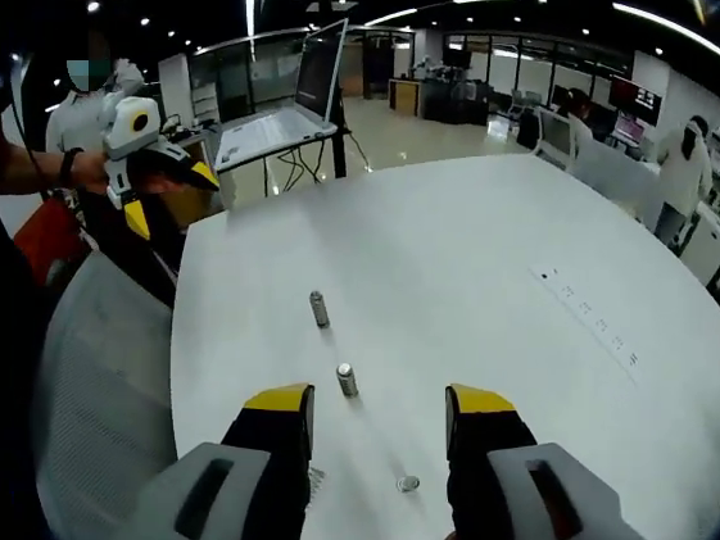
Along the viewing direction, how far away is the spot at [517, 204]? Use a full sentence. Answer: The z-distance from the camera to the spot at [517, 204] is 1.8 feet.
is the spot at [416, 136] further away than 4.9 feet from cam Answer: yes
Is the spot at [411, 358] or is the spot at [254, 176] the farther one from the camera? Use a full sentence. Answer: Measured from the camera, the farther of the spot at [411, 358] and the spot at [254, 176] is the spot at [254, 176].
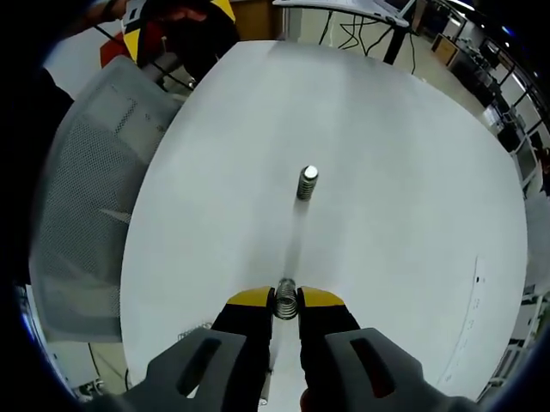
Along the viewing direction, how far away is the spot at [276, 185]? Use a full sentence. Answer: The z-distance from the camera to the spot at [276, 185] is 0.7 feet.
is the spot at [153, 269] further away than 1 foot from cam Answer: no
Is the spot at [351, 70] or is the spot at [331, 269] the farther one from the camera? Use a full sentence. Answer: Measured from the camera, the farther of the spot at [351, 70] and the spot at [331, 269] is the spot at [351, 70].
